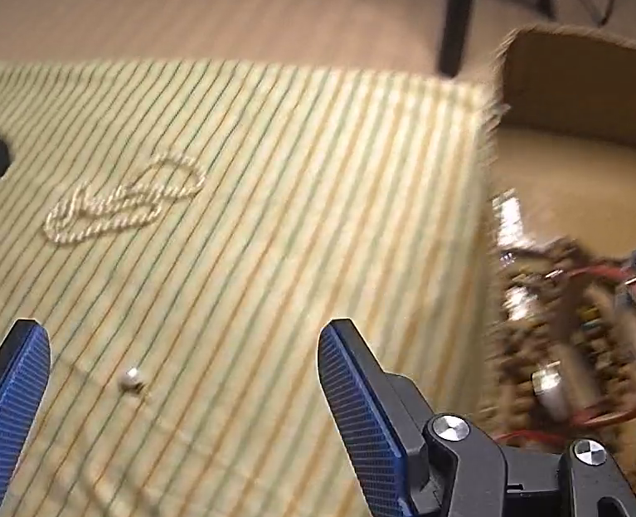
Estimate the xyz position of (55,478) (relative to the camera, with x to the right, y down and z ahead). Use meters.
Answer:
(-0.103, 0.097, 0.181)

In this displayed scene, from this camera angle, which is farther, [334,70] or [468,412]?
[334,70]

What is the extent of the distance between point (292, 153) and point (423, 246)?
0.085 metres

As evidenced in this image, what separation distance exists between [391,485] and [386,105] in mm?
233

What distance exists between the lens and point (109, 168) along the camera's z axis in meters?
0.265

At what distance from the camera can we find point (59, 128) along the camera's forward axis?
281 millimetres

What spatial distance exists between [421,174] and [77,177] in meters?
0.189

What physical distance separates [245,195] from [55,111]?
0.496 feet

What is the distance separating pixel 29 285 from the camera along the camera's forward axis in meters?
0.227

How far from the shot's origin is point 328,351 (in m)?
0.119

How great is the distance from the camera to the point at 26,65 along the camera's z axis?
12.12 inches

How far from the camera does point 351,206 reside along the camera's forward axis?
0.246m

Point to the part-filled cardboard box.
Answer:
(624, 107)

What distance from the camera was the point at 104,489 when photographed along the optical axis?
0.180 meters

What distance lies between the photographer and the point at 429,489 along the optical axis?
76mm

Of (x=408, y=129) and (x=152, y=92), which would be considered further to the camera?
(x=152, y=92)

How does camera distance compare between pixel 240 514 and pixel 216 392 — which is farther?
pixel 216 392

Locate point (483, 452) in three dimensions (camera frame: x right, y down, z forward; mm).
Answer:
(30, 33, 80)
